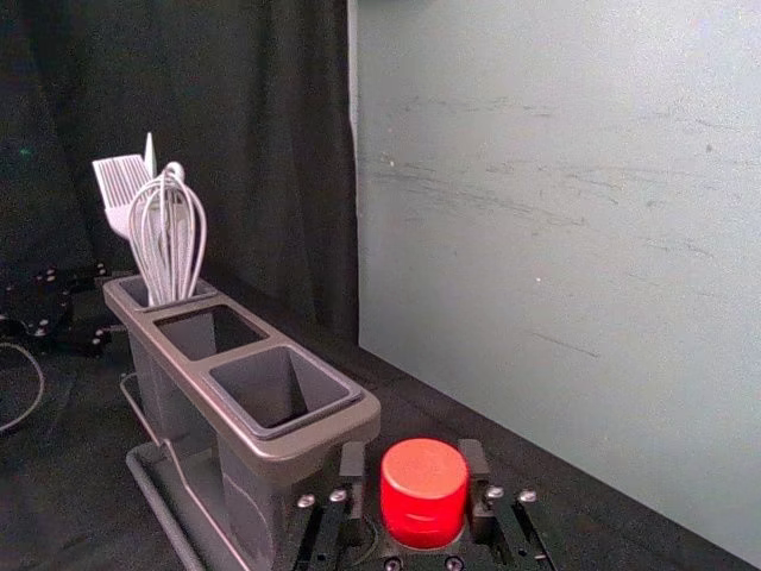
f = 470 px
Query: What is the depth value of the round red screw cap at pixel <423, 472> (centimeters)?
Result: 13.1
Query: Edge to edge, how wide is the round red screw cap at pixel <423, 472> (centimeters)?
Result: 2.3
